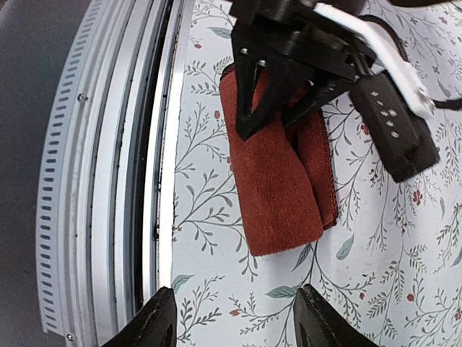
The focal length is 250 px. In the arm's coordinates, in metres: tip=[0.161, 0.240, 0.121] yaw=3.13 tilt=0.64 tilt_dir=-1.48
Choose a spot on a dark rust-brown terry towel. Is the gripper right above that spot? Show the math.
Dark rust-brown terry towel: pixel (281, 169)
Going straight down, the gripper lands at: (244, 258)
Error right in the image ≈ 0.028 m
Error up in the image ≈ 0.066 m
Image right, in the arm's axes = (cos(yaw), sin(yaw)) = (cos(3.13), sin(3.13)) = (-1.000, 0.012)
Image up, in the arm's axes = (-sin(yaw), cos(yaw)) = (-0.012, -1.000)
Move = error right × image right + error up × image up = 0.028 × (-1.000, 0.012) + 0.066 × (-0.012, -1.000) = (-0.029, -0.066) m
New position = tip + move = (0.161, 0.240) + (-0.029, -0.066) = (0.132, 0.174) m
Length of the move = √((-0.029)² + (-0.066)²) = 0.072 m
Lined up (within 0.02 m)? 0.072 ≥ 0.02, so no
